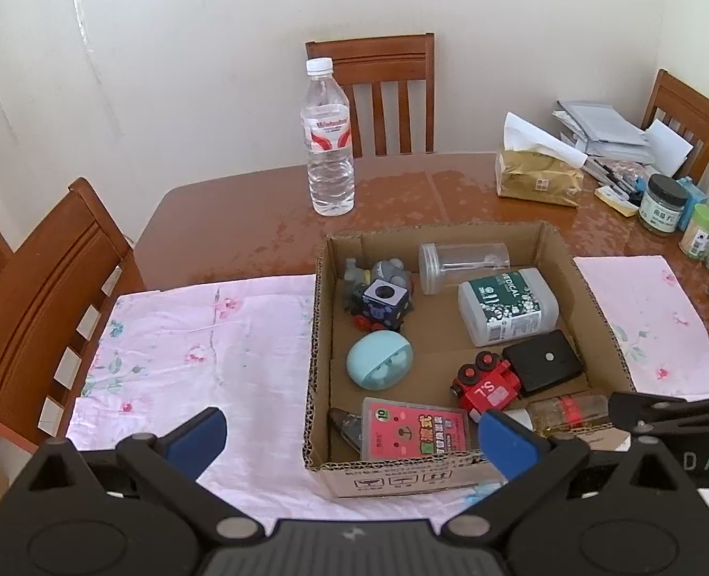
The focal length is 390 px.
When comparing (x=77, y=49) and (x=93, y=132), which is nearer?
(x=77, y=49)

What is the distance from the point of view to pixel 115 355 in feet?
1.316

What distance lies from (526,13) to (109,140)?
5.011ft

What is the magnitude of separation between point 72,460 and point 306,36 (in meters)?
1.279

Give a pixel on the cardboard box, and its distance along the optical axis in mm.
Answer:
(318, 365), 296 mm

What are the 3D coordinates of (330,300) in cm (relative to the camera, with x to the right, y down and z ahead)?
(-2.4, 1.2, 39.6)

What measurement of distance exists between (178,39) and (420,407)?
4.241ft

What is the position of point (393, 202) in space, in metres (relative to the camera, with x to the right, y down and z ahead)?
(0.057, -0.126, 0.568)

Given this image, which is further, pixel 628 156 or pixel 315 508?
pixel 628 156

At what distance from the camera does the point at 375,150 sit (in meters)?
1.257

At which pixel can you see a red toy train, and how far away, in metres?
(487, 387), 0.293 metres

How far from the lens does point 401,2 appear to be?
3.184 feet

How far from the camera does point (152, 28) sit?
94.1cm

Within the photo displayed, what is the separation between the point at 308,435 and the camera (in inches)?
9.71

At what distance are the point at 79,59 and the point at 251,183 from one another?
1.045 m

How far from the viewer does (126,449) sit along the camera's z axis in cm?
7.9

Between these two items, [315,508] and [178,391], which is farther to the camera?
[178,391]

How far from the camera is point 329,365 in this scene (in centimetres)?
34.9

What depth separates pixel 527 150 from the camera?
0.524 m
